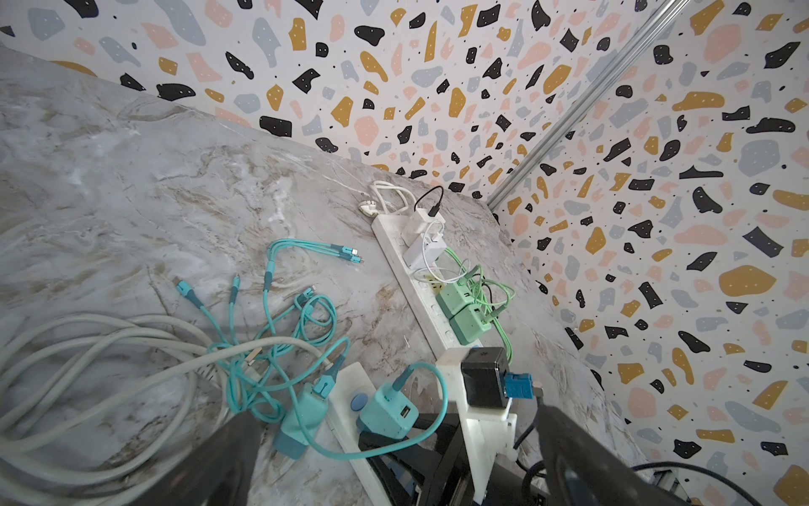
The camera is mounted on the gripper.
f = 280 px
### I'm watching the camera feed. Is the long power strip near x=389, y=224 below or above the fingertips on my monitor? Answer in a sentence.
The long power strip near x=389, y=224 appears above the fingertips in the 2D image.

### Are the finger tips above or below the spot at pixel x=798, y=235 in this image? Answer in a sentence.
The finger tips appear below the spot at pixel x=798, y=235 in the image.

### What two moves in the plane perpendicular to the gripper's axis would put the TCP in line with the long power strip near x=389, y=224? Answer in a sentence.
Aligning the claw with the long power strip near x=389, y=224 in the gripper frame takes 18 mm left and 78 mm down.

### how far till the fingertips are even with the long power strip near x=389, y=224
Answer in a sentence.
The approach-axis offset between the TCP and the long power strip near x=389, y=224 is 404 mm.

